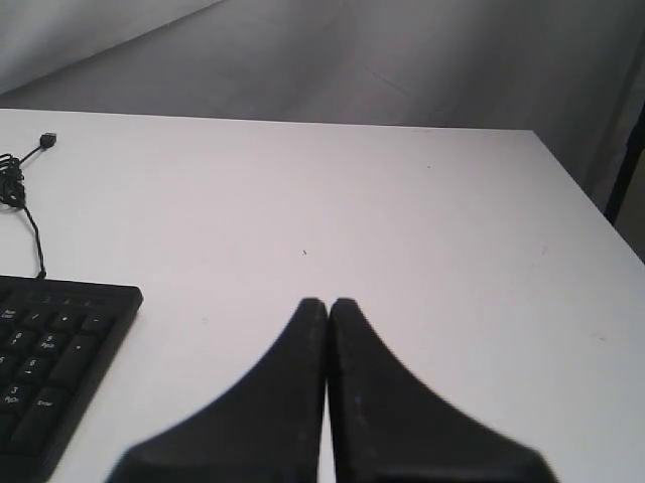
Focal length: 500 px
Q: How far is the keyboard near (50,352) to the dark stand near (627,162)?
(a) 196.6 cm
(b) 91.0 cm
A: b
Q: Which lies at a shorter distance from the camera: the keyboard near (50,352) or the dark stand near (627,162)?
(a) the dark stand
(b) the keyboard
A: b
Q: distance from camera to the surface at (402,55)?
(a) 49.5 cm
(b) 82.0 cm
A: b
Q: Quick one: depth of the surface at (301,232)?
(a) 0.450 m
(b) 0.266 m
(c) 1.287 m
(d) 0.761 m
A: a
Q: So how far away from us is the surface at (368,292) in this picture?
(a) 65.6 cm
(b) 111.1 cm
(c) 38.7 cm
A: c
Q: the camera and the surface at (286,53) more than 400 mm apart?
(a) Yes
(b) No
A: a
